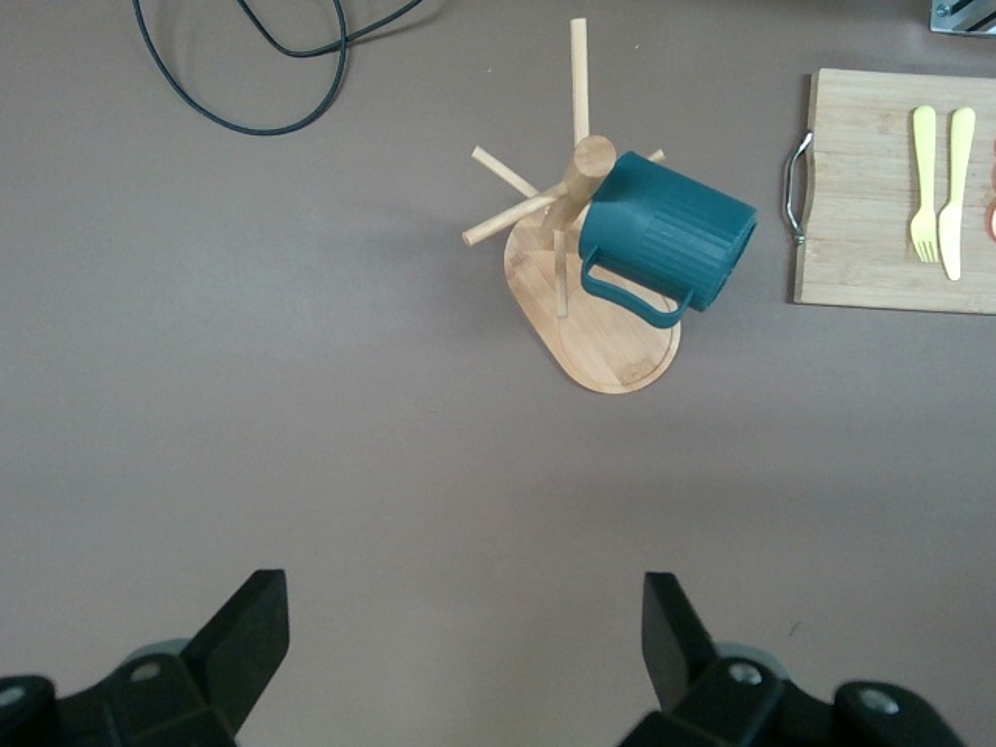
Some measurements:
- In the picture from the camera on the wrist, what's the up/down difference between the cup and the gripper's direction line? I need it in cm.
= up by 13.9
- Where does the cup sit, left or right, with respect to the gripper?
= right
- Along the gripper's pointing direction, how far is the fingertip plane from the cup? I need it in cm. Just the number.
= 23.9
